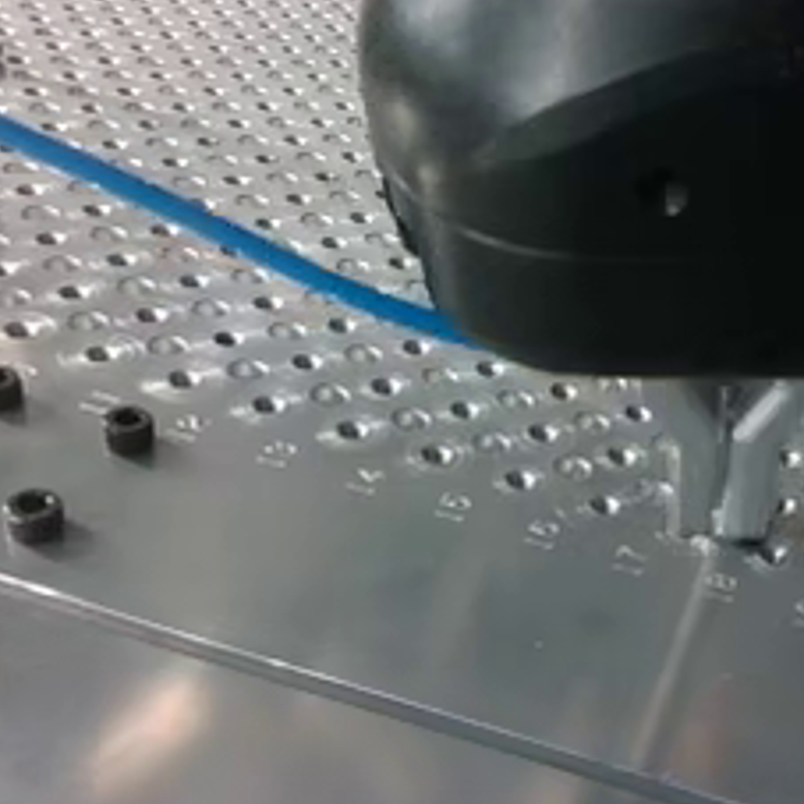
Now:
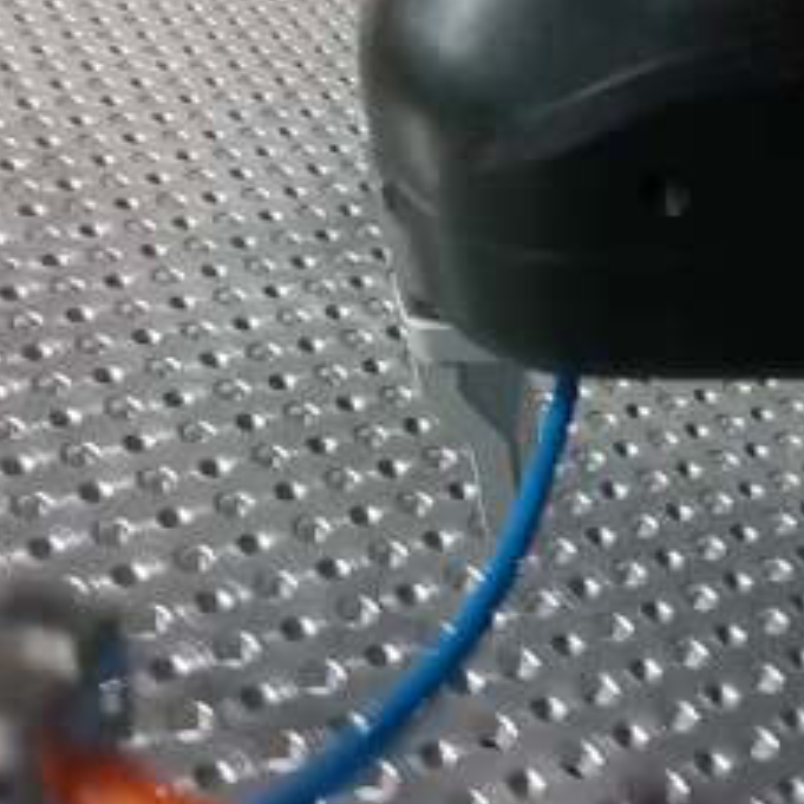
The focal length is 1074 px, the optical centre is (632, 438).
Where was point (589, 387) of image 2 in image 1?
hidden
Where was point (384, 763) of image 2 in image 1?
hidden
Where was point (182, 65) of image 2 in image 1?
out of view
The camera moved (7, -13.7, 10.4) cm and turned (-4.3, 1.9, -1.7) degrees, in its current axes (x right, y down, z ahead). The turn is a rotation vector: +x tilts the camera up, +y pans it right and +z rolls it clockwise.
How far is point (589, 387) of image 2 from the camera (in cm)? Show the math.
In image 1: hidden, so can't triangulate
Depth by eye ≈ 34.7 cm
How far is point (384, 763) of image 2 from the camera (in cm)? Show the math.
In image 1: hidden, so can't triangulate
Depth by eye ≈ 22.9 cm
